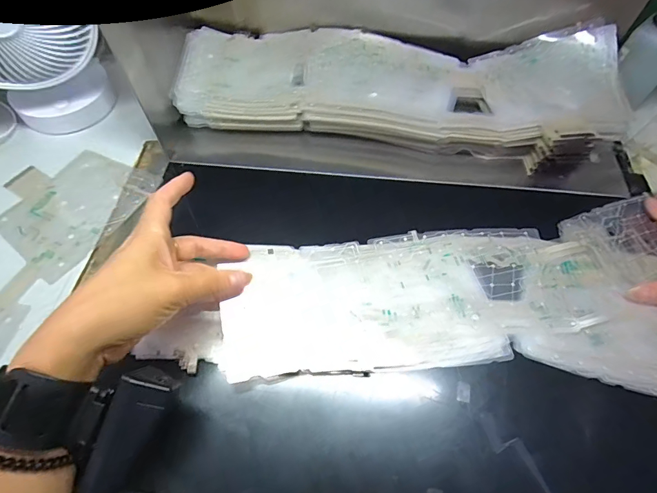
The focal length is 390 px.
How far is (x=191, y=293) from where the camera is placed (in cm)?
25.5

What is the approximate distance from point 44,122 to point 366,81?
35.1cm

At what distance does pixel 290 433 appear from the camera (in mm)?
271

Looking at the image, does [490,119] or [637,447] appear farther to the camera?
[490,119]

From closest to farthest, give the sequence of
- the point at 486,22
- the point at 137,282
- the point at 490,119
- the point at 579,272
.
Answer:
the point at 137,282 → the point at 579,272 → the point at 490,119 → the point at 486,22

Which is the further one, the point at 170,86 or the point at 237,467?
the point at 170,86

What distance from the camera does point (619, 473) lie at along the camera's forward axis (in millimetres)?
266

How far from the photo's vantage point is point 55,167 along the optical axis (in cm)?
39.4

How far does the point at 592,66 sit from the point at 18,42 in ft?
1.820

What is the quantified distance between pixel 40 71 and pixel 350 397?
1.339 ft

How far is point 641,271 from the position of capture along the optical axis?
340 mm

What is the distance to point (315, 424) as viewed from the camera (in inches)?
10.77

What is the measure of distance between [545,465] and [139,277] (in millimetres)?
296

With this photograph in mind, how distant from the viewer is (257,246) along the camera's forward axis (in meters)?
0.345

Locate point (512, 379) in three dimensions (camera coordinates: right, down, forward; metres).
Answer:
(0.141, 0.102, 0.296)

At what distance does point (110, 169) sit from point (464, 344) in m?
0.378

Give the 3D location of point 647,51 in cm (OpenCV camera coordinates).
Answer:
(34.1, -20.8, 41.2)

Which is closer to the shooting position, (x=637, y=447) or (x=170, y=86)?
(x=637, y=447)

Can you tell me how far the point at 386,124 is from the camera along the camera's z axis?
1.289 feet

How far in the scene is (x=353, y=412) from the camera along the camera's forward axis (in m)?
0.280

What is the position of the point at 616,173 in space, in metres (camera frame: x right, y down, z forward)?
(0.300, -0.076, 0.402)

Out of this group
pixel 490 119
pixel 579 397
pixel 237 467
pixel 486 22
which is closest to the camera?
pixel 237 467

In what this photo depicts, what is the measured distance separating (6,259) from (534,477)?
1.490 feet
